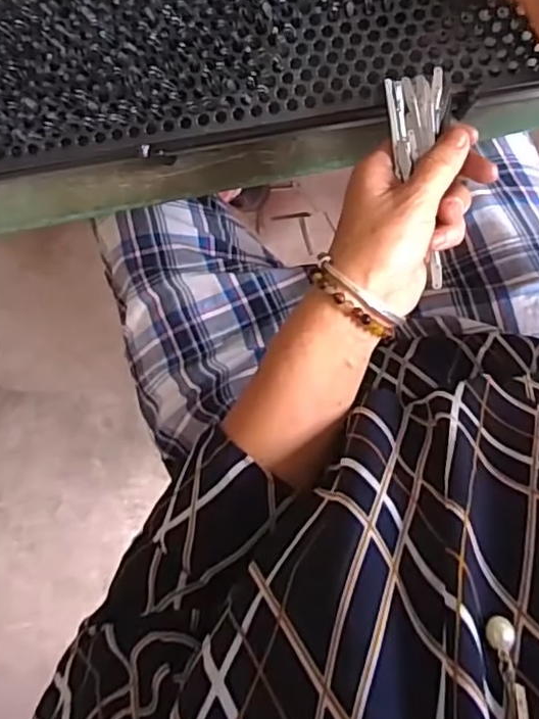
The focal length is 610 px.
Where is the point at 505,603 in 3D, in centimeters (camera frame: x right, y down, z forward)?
(9.1, 8.3, 26.5)

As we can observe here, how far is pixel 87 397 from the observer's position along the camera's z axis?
1205 mm

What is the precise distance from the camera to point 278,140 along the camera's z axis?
433 millimetres

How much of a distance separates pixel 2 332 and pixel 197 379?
802 millimetres

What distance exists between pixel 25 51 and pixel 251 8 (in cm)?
15.3

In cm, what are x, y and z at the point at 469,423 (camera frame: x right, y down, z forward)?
(10.8, 2.5, 34.5)

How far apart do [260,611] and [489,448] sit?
0.135 metres

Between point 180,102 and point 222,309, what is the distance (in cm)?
19.6

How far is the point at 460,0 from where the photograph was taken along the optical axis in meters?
0.327

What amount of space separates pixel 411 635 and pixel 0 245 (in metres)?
1.057

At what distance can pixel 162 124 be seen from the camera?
1.237 ft

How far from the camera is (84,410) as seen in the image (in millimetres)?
1216

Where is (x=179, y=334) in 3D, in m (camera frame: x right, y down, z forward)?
(-0.074, -0.035, 0.533)

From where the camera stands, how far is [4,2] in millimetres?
365

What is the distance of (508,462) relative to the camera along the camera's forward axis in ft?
1.051

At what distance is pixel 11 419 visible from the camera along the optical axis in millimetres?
1242

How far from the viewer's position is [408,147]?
1.096 feet
